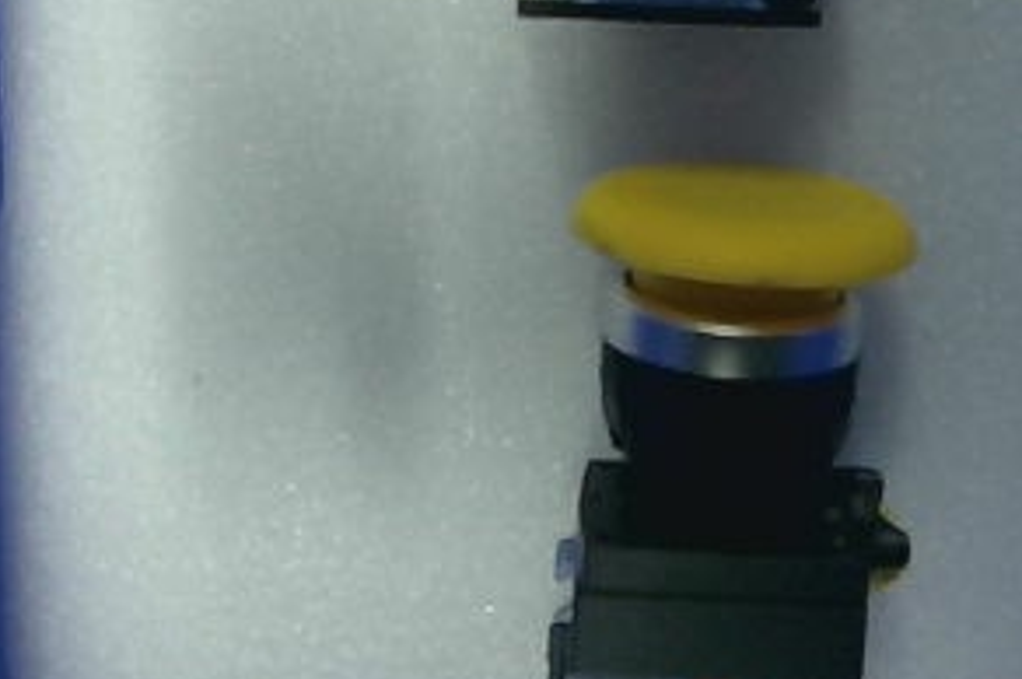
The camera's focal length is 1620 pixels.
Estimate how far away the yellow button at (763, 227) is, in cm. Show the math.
True span ≈ 4.0 cm
Opposite edges: (572, 217), (911, 236)
Apparent span = √((911 − 572)² + (236 − 217)²) = 340 px
Depth = focal length × true span / apparent span = 1620 × 4.0 / 340 = 19.1 cm
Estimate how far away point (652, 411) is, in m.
0.178
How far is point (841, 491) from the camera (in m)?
0.194
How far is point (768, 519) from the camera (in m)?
0.180
